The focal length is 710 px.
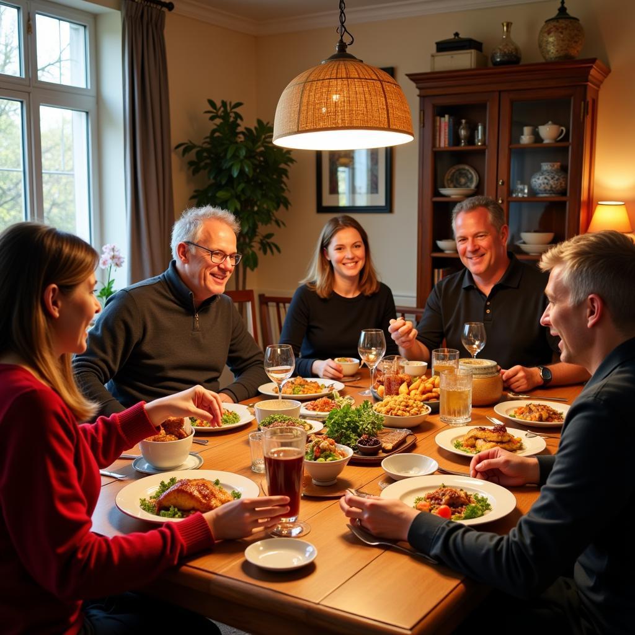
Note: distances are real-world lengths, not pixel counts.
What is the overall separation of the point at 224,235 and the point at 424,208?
231 cm

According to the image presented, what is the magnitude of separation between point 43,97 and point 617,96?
11.1 feet

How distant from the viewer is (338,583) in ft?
3.92

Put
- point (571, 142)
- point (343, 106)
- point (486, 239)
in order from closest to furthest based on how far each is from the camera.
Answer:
point (343, 106)
point (486, 239)
point (571, 142)

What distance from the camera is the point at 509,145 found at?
429 centimetres

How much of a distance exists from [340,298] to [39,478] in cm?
226

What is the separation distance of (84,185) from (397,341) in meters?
2.69

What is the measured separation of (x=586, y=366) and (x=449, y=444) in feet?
1.74

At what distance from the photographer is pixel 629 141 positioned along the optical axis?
4316 millimetres

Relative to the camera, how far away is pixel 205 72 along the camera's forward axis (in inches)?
200

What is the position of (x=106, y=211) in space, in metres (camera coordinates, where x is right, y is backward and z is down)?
(-1.35, -4.58, -0.68)

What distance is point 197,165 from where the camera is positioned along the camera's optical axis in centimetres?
483

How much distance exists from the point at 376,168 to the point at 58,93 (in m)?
2.17

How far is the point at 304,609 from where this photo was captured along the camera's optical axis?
44.5 inches

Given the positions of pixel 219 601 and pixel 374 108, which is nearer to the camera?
pixel 219 601

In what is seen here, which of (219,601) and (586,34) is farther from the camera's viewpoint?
(586,34)

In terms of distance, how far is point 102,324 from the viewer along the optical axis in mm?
2338

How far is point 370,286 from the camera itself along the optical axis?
132 inches

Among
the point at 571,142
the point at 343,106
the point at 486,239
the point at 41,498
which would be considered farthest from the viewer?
the point at 571,142

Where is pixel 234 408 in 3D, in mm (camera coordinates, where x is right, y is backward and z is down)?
(-257, -2217, 282)

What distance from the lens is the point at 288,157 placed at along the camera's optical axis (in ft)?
16.3

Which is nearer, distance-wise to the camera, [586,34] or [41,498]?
[41,498]

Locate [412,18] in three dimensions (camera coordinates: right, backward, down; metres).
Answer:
(0.65, -4.85, -2.03)
